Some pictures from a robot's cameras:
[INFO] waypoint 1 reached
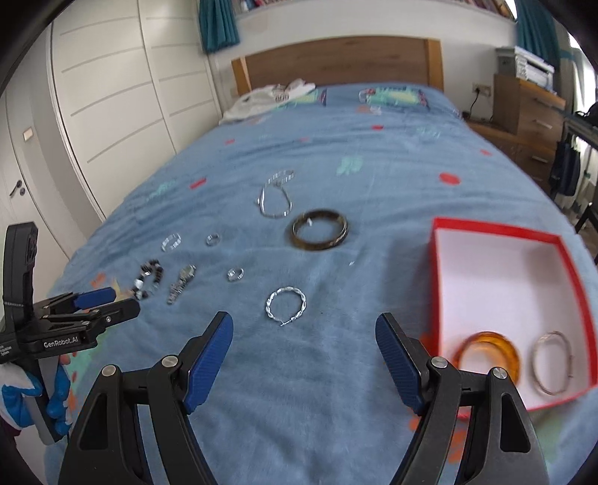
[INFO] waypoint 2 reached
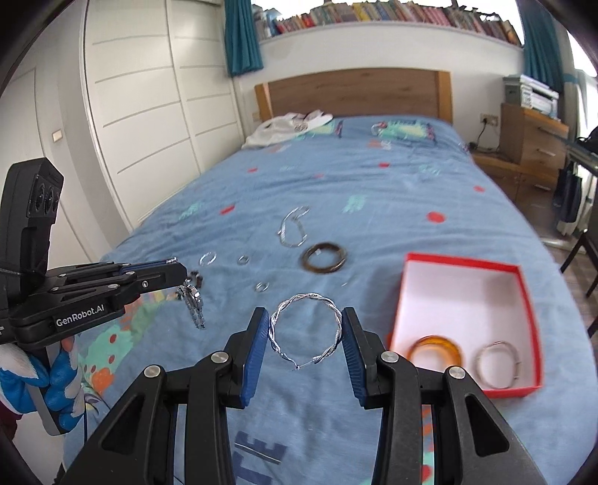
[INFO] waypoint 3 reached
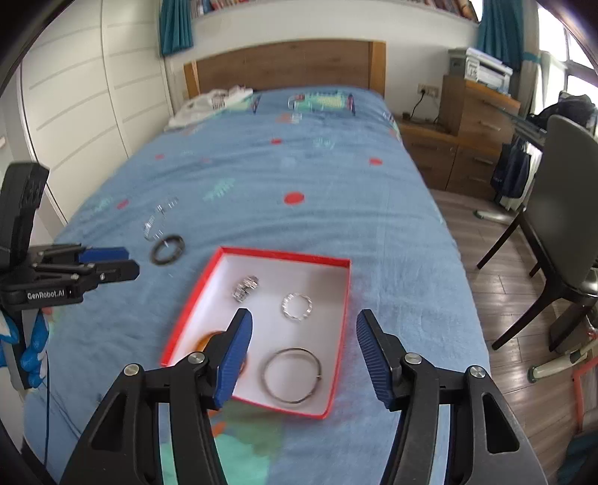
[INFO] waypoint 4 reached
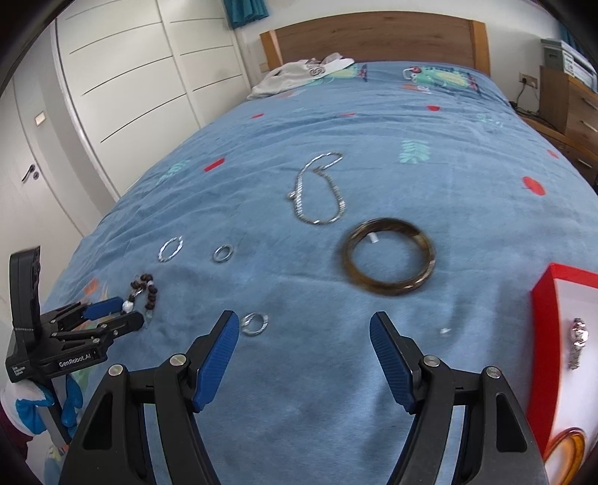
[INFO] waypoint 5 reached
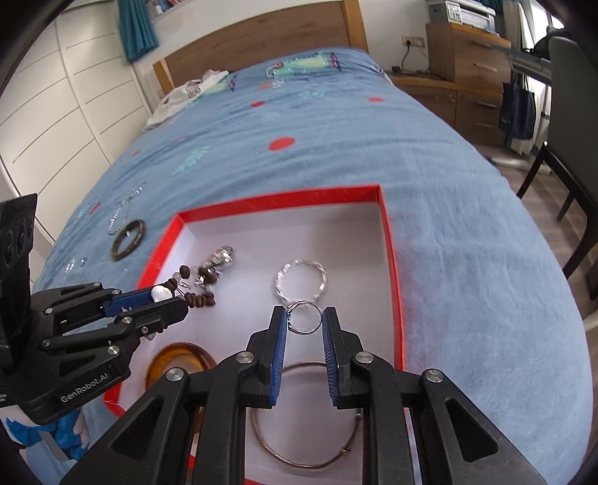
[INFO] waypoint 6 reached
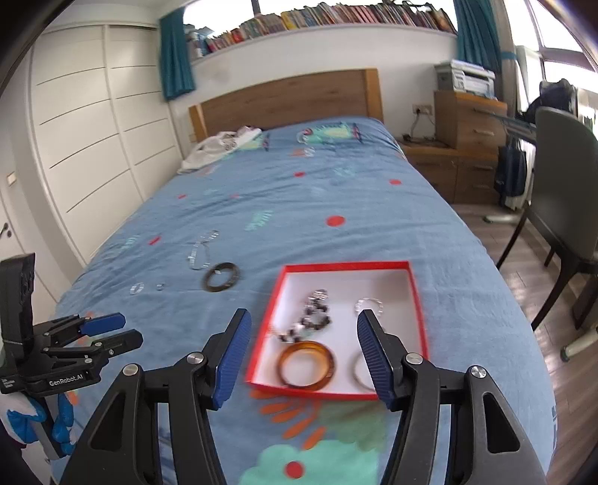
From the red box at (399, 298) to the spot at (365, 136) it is 113.9 centimetres.
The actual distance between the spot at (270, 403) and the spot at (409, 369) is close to 23.4 centimetres.
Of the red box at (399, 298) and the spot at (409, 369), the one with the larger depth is the red box at (399, 298).
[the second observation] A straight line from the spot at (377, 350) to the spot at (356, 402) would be 18.1 centimetres long.
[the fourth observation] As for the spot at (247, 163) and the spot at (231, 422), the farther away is the spot at (247, 163).
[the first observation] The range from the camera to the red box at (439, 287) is 17.3 centimetres.
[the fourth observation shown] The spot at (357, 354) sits 13.2 centimetres from the camera.
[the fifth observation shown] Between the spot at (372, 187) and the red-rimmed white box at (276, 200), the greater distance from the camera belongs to the red-rimmed white box at (276, 200).
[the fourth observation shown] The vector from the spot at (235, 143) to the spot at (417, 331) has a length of 51.0 centimetres.
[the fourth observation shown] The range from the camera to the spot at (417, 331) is 13.1 centimetres.
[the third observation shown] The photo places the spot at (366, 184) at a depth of 52.8 centimetres.
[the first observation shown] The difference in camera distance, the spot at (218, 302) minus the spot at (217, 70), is -117.3 centimetres.
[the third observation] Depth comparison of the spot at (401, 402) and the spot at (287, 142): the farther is the spot at (287, 142).
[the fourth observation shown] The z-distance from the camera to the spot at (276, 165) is 32.8 centimetres.
